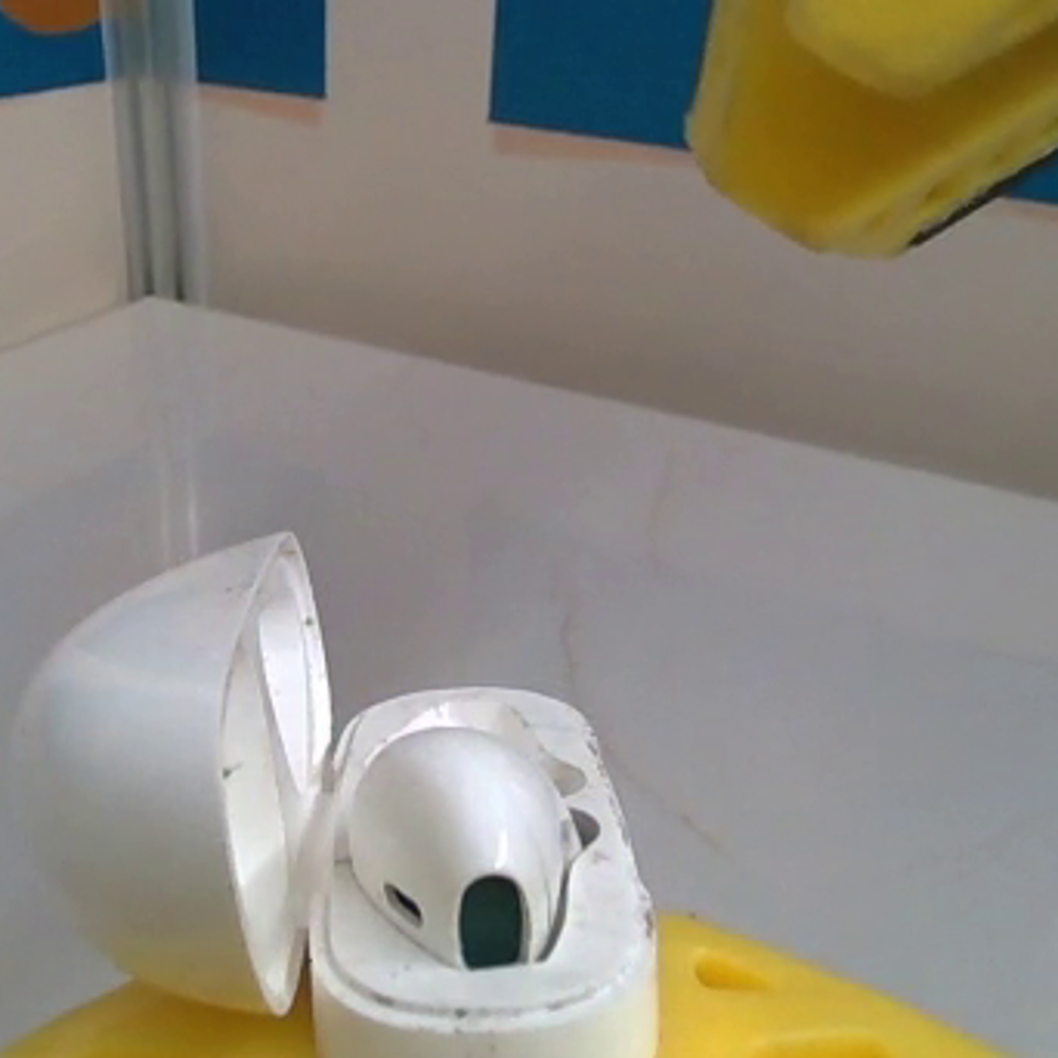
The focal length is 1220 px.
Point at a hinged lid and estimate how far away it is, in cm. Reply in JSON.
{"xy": [174, 725], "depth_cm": 6.5}
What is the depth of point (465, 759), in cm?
7.1
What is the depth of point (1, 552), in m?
0.49
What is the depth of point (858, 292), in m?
0.65
